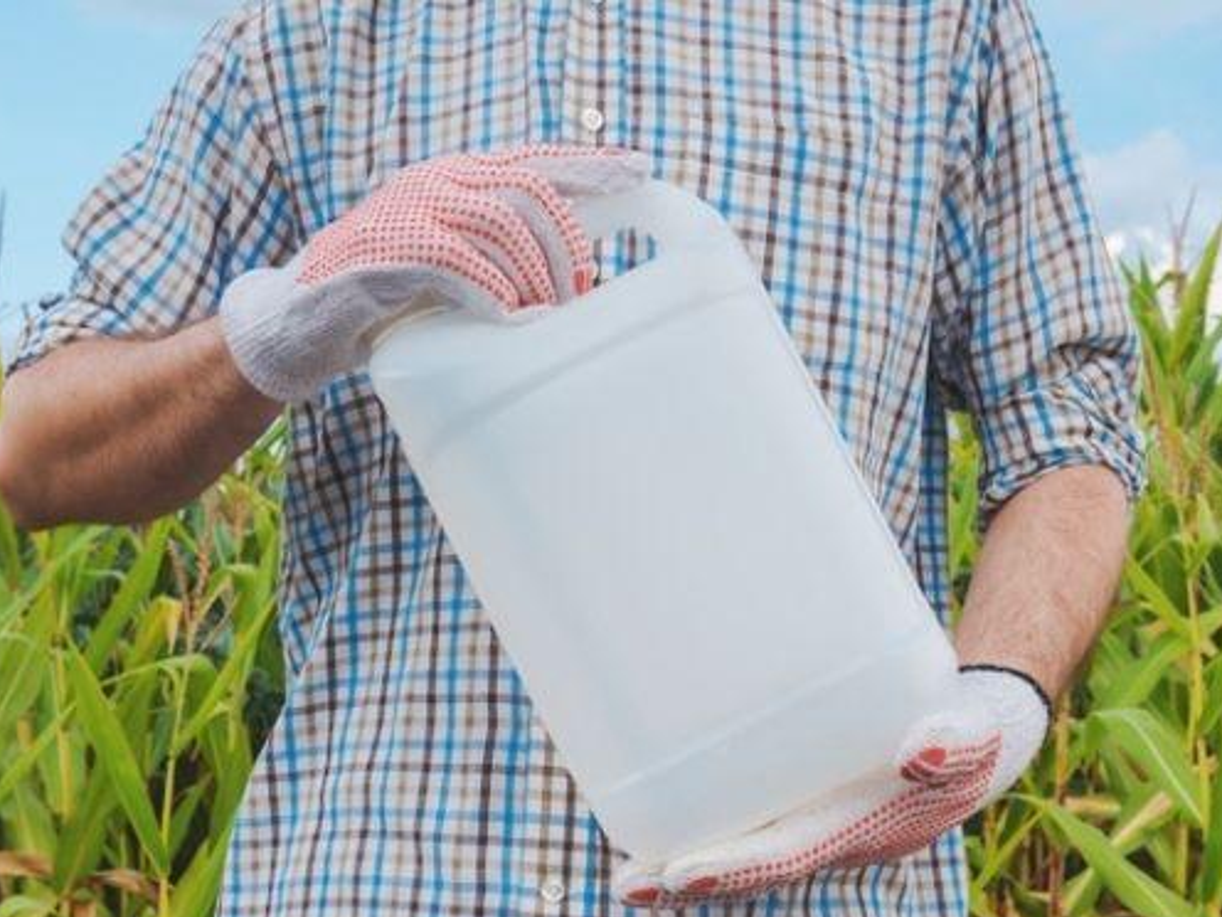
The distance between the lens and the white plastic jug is 1.49 metres.
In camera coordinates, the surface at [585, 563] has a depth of 1.50 metres.
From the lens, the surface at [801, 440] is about 1.52 metres away.
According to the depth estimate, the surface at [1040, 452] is 1.94 metres from the camera.
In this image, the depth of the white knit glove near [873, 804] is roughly 1.54 metres.
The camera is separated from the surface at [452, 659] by 1.77 metres.
